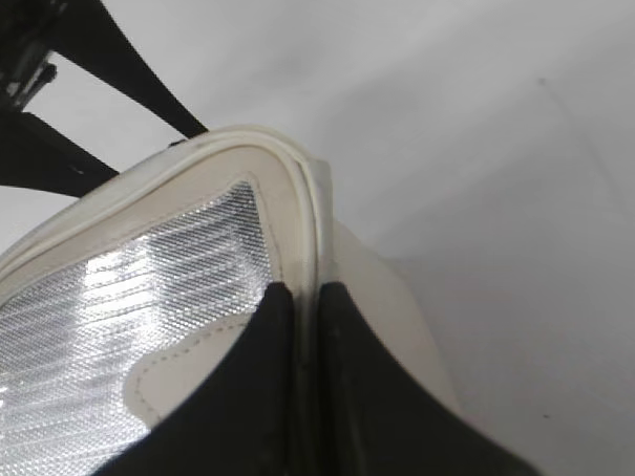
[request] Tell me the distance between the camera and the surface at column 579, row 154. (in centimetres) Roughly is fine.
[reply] 23 centimetres
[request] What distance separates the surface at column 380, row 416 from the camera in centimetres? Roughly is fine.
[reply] 7 centimetres
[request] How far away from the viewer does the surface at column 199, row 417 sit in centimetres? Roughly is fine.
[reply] 7 centimetres
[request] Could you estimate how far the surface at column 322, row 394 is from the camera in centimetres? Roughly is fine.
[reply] 9 centimetres
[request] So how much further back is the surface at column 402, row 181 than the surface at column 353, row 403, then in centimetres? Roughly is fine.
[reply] 19 centimetres
